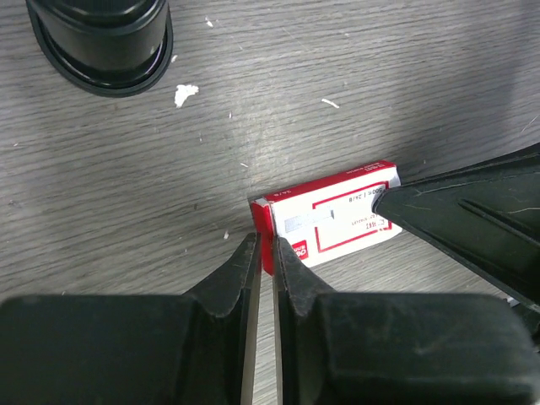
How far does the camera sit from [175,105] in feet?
0.415

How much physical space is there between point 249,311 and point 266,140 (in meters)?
0.085

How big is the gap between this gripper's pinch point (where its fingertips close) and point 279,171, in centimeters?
3.2

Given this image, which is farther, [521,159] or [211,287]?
[521,159]

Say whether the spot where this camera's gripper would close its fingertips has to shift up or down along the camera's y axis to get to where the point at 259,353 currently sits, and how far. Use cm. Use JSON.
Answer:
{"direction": "down", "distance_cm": 6.5}

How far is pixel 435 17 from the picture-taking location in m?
0.157

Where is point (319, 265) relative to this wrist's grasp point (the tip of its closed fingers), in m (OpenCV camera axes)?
(0.029, 0.016, 0.028)

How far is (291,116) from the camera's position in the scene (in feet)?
0.477

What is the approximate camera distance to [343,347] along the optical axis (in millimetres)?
32

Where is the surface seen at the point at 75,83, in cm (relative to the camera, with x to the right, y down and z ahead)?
(-6.5, -4.0, 10.9)

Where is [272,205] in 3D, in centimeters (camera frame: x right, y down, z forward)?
(0.1, 0.1, 14.4)

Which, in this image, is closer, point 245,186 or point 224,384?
point 224,384

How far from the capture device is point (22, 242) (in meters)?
0.121

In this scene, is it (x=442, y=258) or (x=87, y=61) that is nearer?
(x=87, y=61)

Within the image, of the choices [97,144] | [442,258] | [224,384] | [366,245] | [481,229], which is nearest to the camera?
[224,384]

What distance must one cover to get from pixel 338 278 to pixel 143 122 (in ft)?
0.421

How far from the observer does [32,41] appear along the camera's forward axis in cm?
10.5

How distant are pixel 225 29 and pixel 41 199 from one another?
9.3 cm

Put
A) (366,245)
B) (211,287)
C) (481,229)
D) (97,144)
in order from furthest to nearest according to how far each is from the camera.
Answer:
(366,245)
(481,229)
(97,144)
(211,287)

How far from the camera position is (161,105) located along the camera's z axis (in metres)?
0.125

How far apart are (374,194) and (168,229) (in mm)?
98

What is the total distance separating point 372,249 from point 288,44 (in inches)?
4.61

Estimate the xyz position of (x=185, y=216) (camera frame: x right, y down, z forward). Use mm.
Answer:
(-36, 5, 141)

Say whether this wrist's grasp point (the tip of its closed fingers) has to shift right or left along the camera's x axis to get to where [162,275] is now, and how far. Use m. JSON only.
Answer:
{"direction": "left", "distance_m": 0.045}

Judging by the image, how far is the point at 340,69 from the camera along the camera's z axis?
0.483 feet

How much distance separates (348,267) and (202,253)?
0.083 m

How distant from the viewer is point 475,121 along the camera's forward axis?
0.188 m
